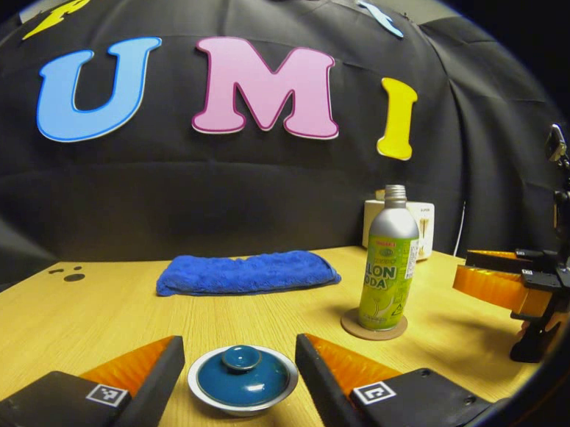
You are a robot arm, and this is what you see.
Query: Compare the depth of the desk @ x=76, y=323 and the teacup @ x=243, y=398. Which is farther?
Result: the desk
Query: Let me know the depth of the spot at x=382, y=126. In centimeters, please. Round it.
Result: around 59 centimeters
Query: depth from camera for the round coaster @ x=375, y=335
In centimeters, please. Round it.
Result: around 23 centimeters
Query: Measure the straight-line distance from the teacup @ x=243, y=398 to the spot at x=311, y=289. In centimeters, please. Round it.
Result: around 30 centimeters
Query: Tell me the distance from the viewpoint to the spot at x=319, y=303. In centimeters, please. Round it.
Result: around 33 centimeters
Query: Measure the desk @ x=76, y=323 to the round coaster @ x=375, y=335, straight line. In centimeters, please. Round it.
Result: around 39 centimeters
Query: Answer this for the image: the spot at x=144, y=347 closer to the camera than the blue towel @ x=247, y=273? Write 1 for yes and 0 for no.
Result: 1
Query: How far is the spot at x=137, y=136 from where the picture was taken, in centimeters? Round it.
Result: around 41 centimeters
